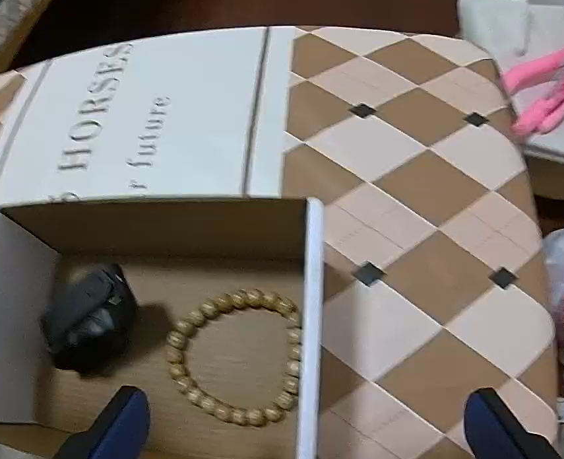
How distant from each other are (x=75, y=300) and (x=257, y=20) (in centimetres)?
102.5

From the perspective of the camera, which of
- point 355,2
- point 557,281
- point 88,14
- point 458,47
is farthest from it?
point 88,14

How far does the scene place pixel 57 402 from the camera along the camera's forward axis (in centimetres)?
20.5

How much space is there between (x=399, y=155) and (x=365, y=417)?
16.4 centimetres

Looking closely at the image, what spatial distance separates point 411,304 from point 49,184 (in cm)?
26.9

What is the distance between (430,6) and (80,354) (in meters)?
1.211

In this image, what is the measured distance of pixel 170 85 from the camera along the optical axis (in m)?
0.303

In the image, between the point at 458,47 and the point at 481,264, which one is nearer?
the point at 481,264

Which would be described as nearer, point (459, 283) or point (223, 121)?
point (459, 283)

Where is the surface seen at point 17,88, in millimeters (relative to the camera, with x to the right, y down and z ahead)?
(-270, -152, 335)

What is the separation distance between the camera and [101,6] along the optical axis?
113.5 cm

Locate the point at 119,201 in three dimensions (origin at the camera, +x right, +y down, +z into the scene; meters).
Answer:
(-0.076, -0.014, 0.179)

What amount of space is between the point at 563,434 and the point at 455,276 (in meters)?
0.545

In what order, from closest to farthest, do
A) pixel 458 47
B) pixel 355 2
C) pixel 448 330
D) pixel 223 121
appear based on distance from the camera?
pixel 448 330 → pixel 223 121 → pixel 458 47 → pixel 355 2

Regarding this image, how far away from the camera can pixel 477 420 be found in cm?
9.2

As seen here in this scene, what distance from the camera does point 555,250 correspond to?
57.9 centimetres

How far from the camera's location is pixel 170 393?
0.204 meters

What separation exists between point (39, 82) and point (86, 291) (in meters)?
0.278

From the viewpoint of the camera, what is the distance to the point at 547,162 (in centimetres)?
56.2

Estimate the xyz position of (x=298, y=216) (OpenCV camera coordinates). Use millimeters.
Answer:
(7, -6, 183)

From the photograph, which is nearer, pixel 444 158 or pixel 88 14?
pixel 444 158

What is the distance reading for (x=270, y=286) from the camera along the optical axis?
0.224 metres

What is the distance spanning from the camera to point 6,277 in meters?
0.191
